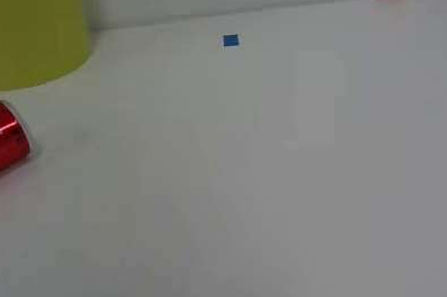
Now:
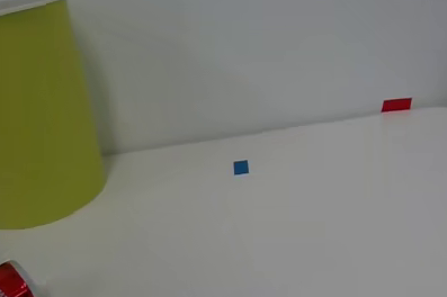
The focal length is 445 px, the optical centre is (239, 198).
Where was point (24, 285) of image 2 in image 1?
[14, 121]
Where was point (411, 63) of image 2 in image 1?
out of view
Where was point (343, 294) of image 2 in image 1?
[330, 138]
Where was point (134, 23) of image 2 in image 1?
out of view
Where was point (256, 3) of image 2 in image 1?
out of view
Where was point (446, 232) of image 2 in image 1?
[432, 92]
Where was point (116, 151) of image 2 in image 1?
[103, 26]
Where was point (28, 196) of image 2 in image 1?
[13, 54]
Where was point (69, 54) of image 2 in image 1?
out of view
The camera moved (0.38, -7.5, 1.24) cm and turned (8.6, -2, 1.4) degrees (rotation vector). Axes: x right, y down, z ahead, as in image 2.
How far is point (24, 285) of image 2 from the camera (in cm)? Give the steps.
In image 1: (14, 121)
Lens distortion: small
With the camera's turn undone = (14, 121) rotated by (-8.6, 2, -1.4) degrees = (35, 194)
Disparity in y = 194 - 285 = -91 px
Pixels from centre = 194 - 198 = -4 px
Depth = (focal length * move down - pixels from centre * move ahead) / disparity = (445 * (-7.5) - (-4) * 1.24) / (-91) = (-3337.5 - (-4.96)) / (-91) = -3332.54 / (-91) = 36.6 cm
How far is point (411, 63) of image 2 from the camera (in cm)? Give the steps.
In image 1: out of view, so can't triangulate
Estimated depth: about 63.4 cm
